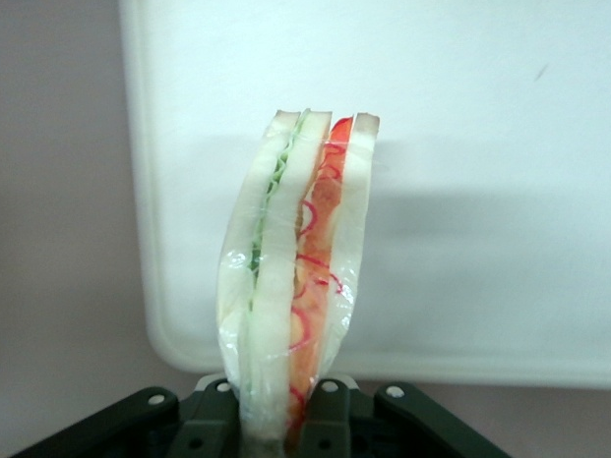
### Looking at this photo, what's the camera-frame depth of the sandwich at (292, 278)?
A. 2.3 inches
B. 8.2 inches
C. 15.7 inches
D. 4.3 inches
D

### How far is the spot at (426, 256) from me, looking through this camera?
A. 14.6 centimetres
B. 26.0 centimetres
B

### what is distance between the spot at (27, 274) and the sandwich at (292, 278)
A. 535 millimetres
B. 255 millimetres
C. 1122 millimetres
B

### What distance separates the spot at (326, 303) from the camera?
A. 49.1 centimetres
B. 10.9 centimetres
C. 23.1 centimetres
B

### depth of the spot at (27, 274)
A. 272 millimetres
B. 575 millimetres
A

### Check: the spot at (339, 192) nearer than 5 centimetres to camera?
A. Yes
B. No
B

